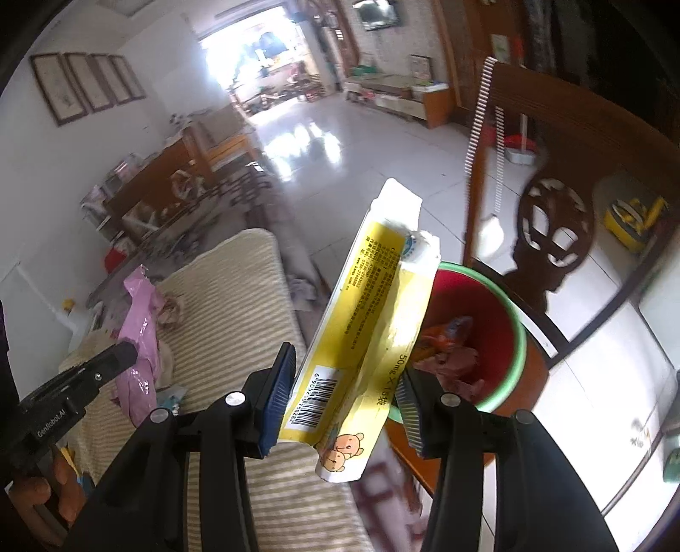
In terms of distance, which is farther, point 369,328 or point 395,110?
point 395,110

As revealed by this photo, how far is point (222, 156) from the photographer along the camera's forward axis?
178.1cm

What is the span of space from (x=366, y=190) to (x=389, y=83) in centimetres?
166.9

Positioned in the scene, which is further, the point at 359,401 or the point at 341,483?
the point at 341,483

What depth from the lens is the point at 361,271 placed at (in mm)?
107

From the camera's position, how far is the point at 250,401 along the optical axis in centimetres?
7.8

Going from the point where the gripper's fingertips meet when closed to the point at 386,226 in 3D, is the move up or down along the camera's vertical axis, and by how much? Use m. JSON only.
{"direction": "up", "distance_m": 0.062}

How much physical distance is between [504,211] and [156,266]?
63.81 inches

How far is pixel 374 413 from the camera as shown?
0.310 ft

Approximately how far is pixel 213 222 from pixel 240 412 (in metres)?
0.57

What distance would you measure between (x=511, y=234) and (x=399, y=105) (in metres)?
1.92

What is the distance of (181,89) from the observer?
7.238ft

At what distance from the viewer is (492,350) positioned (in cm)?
36.9

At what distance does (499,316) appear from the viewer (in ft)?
1.11

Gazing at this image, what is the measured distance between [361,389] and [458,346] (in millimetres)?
404

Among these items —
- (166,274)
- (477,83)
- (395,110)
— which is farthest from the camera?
(395,110)

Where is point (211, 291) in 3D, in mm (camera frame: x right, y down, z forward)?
(-212, 9, 394)

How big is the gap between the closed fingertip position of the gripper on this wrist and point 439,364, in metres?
0.35

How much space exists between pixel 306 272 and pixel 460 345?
11.92 inches

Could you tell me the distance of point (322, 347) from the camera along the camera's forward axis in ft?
0.35

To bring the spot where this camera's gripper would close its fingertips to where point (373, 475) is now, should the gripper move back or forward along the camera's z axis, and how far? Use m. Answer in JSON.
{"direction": "forward", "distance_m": 0.057}

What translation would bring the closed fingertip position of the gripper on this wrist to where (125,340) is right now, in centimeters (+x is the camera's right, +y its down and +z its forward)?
(-16.0, 0.4, 1.2)

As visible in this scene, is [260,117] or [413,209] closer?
[413,209]

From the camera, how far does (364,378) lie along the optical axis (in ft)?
0.30

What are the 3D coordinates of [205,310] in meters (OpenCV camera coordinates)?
(-0.213, 0.038, 0.373)

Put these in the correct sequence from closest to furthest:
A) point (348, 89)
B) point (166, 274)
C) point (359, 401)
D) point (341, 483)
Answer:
point (359, 401)
point (341, 483)
point (166, 274)
point (348, 89)

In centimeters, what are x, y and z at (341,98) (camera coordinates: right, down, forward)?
(0.7, -311.0, 351.5)
